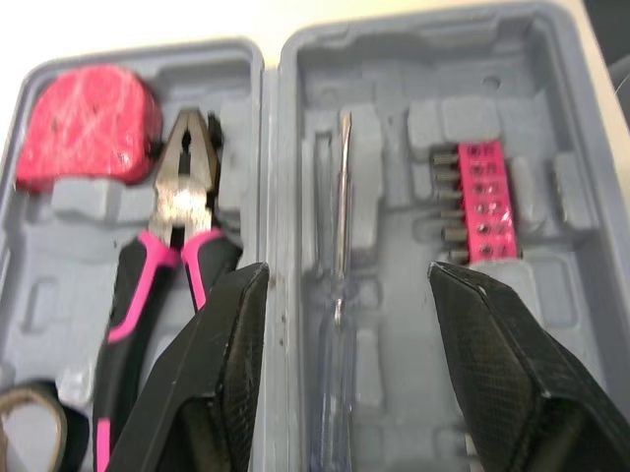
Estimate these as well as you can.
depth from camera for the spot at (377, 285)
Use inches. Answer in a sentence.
The estimated depth of the spot at (377, 285) from the camera is 5.7 in.
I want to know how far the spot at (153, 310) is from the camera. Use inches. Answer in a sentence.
The spot at (153, 310) appears at a camera distance of 5.9 in.
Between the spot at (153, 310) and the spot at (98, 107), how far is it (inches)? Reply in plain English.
Straight-line distance, the spot at (98, 107) to the spot at (153, 310): 3.9 in.
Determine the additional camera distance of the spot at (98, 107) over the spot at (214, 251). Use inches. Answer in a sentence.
Taking the spot at (214, 251) as the reference, the spot at (98, 107) is farther away by 1.0 in.
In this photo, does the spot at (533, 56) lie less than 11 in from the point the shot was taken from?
Yes
